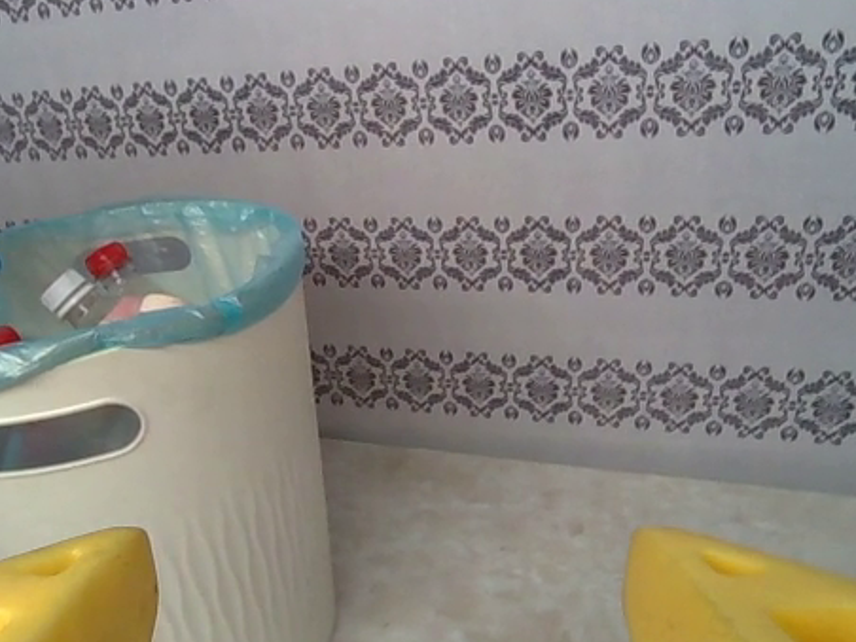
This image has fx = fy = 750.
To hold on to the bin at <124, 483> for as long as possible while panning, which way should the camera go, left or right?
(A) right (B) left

(B) left

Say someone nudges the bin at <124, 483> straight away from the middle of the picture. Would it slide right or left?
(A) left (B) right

(A) left

